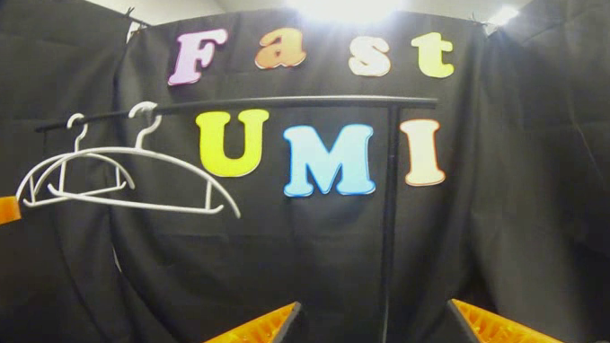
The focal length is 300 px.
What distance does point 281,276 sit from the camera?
121.6 cm

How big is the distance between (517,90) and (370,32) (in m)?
0.834

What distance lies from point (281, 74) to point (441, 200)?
3.407 feet

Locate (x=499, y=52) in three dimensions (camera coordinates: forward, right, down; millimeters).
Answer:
(1084, 922, -695)

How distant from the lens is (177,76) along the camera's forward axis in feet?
4.551

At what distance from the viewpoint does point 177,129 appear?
4.322 ft

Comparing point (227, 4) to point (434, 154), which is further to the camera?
point (227, 4)

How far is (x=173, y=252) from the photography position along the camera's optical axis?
124.0 centimetres

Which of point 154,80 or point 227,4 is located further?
point 227,4

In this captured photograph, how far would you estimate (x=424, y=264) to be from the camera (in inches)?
48.50

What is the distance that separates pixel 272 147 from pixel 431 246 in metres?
0.906

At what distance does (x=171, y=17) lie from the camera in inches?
98.40

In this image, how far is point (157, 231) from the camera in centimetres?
124.5

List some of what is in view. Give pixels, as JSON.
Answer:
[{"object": "hangers", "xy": [140, 151]}]

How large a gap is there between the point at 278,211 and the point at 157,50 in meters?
1.262

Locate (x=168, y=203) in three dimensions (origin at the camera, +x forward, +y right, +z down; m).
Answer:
(1.264, -0.658, 0.162)

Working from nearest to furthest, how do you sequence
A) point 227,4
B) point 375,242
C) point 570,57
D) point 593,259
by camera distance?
point 593,259, point 570,57, point 375,242, point 227,4

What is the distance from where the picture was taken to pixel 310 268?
3.981ft
